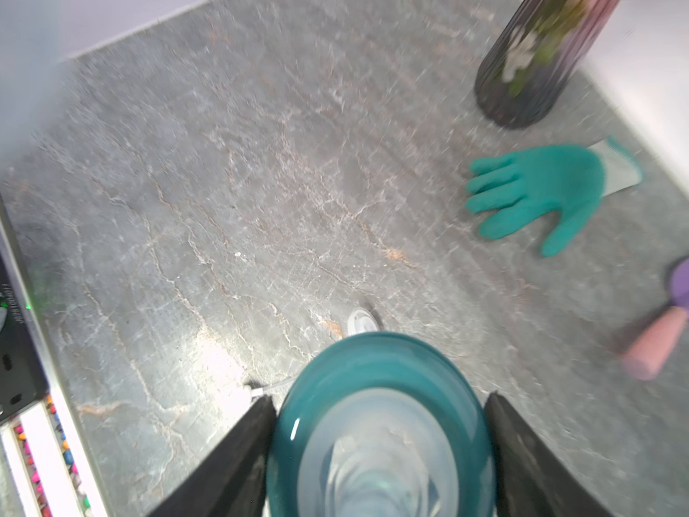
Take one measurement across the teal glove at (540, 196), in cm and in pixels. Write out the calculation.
Physical span ≈ 15.1 cm
Edge pixels: (468, 183), (597, 207)
Span in the image = √((597 − 468)² + (207 − 183)²) = 131 px
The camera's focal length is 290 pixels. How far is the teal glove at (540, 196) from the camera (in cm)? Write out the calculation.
Depth = focal length × physical span / span in the image = 290 × 15.1 / 131 = 33.4 cm
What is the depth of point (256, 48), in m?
0.38
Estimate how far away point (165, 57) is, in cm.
37.1
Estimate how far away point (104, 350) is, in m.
0.29
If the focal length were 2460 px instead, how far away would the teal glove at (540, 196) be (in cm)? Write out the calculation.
Depth = focal length × physical span / span in the image = 2460 × 15.1 / 131 = 283.6 cm
